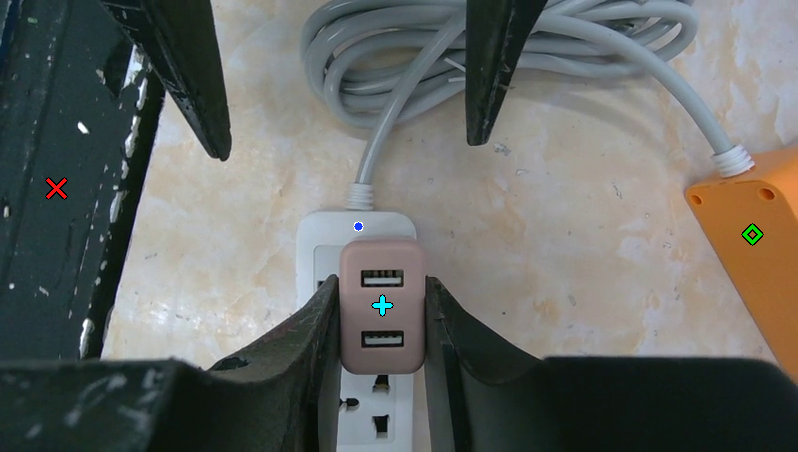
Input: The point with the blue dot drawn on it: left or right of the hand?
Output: Left.
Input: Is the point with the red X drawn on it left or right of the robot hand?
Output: Left.
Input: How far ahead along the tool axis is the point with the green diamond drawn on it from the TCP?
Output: 3.8 cm.
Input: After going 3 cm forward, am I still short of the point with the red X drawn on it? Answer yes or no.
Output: Yes.
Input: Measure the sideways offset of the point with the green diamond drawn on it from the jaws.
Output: 16.8 cm right.
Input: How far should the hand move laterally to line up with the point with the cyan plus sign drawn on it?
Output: 0.1 cm left.
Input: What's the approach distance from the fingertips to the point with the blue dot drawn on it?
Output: 2.4 cm.
